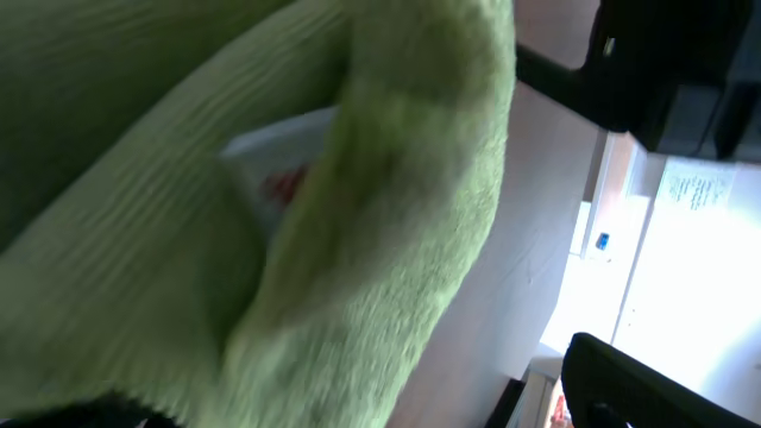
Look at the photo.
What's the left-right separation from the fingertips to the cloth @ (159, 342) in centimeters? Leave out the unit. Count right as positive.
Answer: -4.1
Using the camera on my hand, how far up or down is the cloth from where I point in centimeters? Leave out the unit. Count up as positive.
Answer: 1.8
